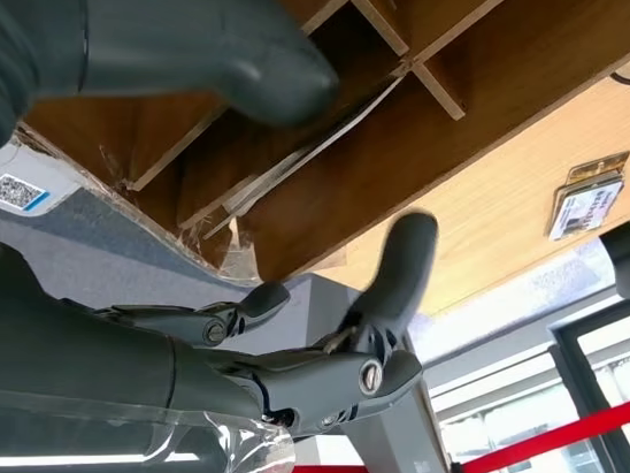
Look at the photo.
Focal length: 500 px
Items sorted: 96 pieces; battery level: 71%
- i need the depth for the spot at pixel [73, 208]
Reply in plain English.
- In camera coordinates, the spot at pixel [73, 208] has a depth of 56.5 in.
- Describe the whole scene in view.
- Dark grey robotic fingers reach in from the left beside a brown wooden structure split into compartments by thin dividers. A light wood surface with a small labelled item on it is to the right. Windows and a red strap or band appear towards the lower right.
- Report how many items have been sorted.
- 96 pieces
- Would you say the spot at pixel [611, 144] lies more than 30 in from where the camera is?
- nope
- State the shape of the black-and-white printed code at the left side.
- Roughly square.
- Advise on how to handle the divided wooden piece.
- Grip it by its sturdy outer edge and avoid pulling on the thin dividers.
- Camera distance of the spot at pixel [429, 78]? Reply in plain English.
- In this image, the depth of the spot at pixel [429, 78] is roughly 5.4 in.
- Is the spot at pixel [504, 323] nearer the camera than the point at [584, 200] is?
- nope
